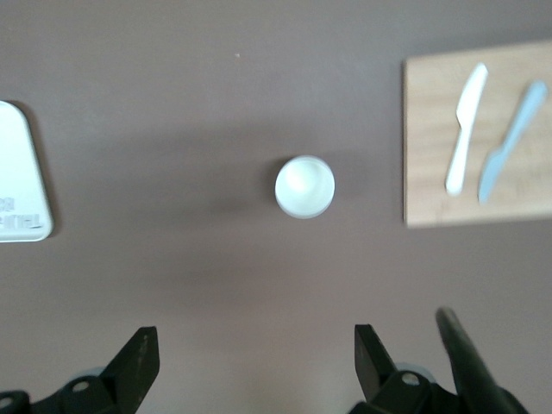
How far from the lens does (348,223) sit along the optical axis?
0.524 meters

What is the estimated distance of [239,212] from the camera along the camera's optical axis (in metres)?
0.525

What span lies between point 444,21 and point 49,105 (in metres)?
0.568

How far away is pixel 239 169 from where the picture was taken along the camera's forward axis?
0.506 metres

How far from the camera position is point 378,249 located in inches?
21.05

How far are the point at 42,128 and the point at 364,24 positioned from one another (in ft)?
1.604

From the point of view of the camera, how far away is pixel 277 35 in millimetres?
451

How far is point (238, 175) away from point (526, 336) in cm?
56.3

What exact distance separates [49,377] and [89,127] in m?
0.490

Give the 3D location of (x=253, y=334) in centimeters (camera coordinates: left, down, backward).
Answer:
(4.4, 22.2, -58.7)

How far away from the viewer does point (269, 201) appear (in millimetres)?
519

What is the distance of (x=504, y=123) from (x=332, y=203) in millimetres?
264

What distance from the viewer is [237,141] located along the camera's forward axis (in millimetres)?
494

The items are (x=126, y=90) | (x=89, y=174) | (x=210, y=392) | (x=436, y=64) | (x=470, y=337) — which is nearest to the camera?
(x=436, y=64)

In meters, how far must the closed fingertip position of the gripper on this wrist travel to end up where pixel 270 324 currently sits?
0.441

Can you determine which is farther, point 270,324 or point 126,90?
point 270,324

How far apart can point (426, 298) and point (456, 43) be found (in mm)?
390

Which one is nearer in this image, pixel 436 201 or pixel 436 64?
pixel 436 64

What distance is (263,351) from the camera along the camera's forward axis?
0.598 m

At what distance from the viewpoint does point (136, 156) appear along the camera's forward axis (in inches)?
19.86

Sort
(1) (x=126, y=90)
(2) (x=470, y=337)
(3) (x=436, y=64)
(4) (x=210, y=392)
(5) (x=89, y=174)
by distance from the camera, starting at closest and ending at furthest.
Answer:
1. (3) (x=436, y=64)
2. (1) (x=126, y=90)
3. (5) (x=89, y=174)
4. (2) (x=470, y=337)
5. (4) (x=210, y=392)

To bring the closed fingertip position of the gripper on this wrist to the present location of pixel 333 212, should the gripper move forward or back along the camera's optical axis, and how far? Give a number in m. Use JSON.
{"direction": "forward", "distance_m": 0.356}

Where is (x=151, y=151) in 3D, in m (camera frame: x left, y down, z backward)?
(0.191, -0.086, -0.501)

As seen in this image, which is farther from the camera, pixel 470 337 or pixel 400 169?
pixel 470 337

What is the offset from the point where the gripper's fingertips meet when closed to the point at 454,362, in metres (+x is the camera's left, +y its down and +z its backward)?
(-0.070, -0.008, 0.053)

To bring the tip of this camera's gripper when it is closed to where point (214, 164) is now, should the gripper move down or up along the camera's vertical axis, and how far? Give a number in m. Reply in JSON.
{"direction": "up", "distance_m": 0.126}

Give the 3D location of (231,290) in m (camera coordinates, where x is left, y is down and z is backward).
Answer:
(0.078, 0.138, -0.564)
